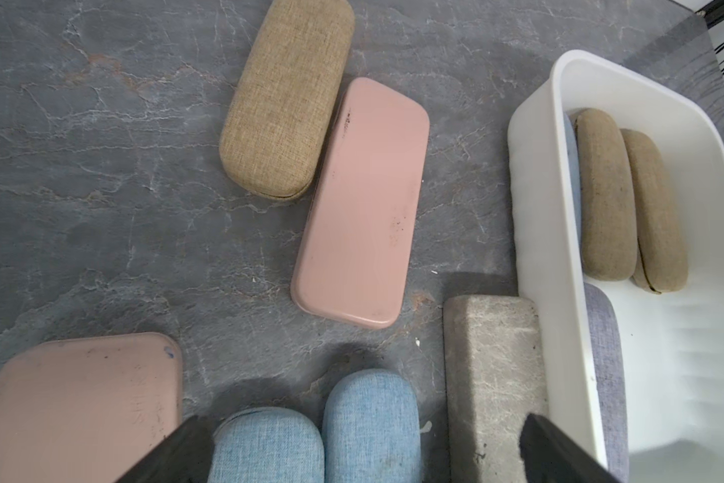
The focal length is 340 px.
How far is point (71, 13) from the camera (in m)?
0.208
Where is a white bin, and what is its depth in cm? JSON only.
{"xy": [705, 409], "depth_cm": 33.6}
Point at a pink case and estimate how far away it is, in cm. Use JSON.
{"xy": [356, 241], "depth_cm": 21.5}
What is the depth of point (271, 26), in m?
0.227
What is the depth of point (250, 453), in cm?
16.7
